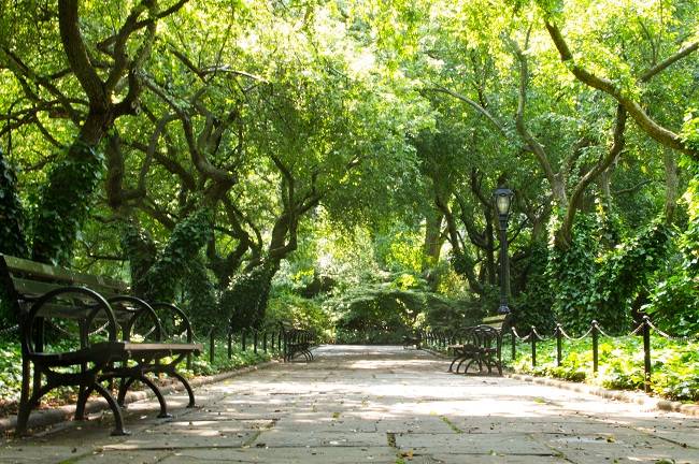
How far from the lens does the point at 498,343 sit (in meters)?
15.5

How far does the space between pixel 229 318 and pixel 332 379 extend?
31.1 ft

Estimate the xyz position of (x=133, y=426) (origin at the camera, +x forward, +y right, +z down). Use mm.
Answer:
(5832, -1753, 1587)

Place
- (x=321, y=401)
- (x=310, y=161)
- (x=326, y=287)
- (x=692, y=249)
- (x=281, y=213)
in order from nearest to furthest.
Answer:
(x=321, y=401)
(x=692, y=249)
(x=310, y=161)
(x=281, y=213)
(x=326, y=287)

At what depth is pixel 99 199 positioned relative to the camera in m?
20.1

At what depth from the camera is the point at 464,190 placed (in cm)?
2870

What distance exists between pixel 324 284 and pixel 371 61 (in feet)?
103

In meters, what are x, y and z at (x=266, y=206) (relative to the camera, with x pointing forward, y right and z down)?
(25.91, -3.01, -0.91)

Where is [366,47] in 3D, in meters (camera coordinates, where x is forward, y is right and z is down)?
(18.84, 0.44, -4.85)

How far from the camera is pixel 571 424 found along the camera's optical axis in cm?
608

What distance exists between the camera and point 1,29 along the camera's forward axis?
435 inches

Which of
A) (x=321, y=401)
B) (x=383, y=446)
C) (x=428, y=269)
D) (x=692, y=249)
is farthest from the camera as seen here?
(x=428, y=269)

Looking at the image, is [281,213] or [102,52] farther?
[281,213]

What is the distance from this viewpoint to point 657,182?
28.8 meters

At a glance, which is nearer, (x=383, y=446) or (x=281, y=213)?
(x=383, y=446)

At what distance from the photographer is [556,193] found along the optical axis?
21719 mm

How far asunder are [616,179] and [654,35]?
462 inches

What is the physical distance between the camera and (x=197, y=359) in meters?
12.1

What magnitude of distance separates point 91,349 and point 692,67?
20171mm

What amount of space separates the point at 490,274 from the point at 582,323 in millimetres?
9713

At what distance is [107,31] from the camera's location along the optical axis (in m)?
14.8

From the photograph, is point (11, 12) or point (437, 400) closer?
point (437, 400)

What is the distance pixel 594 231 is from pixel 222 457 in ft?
61.4
